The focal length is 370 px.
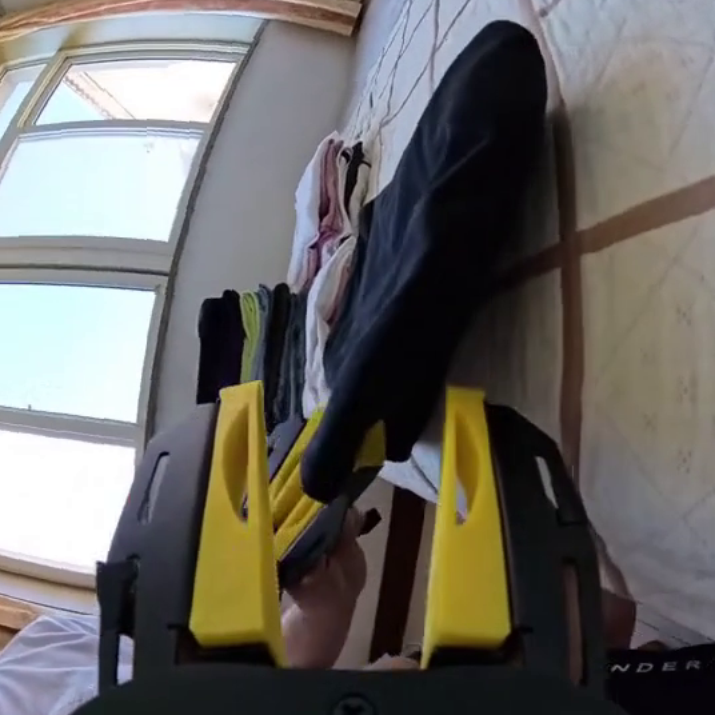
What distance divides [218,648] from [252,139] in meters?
1.772

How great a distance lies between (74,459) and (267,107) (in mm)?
1752

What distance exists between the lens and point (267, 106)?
148.3 cm

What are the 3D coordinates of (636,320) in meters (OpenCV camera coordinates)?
(0.100, -0.018, 0.114)

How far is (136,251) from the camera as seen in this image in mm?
1442

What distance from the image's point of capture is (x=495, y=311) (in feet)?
0.653

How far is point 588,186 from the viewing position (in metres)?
0.142

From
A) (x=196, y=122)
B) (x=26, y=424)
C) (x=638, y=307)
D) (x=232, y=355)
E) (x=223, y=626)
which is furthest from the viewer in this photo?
(x=196, y=122)

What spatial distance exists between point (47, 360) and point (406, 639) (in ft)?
6.925

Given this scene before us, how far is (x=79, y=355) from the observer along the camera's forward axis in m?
1.390

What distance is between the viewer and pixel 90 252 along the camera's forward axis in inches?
55.31

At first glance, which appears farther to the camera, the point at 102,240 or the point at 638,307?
the point at 102,240

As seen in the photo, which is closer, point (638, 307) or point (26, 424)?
point (638, 307)

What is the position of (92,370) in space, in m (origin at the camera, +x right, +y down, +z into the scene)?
(-1.145, 0.003, 1.400)

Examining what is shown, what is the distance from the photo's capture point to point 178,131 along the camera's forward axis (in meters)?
1.564

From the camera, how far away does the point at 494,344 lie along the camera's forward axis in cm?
19.6

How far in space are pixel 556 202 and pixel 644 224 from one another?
0.053m

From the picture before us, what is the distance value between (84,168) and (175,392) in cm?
129.9

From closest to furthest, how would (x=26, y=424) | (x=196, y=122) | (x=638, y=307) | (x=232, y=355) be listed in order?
(x=638, y=307) → (x=232, y=355) → (x=26, y=424) → (x=196, y=122)

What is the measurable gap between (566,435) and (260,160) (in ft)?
5.351

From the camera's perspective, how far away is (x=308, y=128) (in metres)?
1.472

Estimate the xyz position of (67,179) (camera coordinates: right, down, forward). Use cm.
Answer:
(-140.6, -96.0, 145.3)

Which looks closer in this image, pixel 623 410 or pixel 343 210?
pixel 623 410
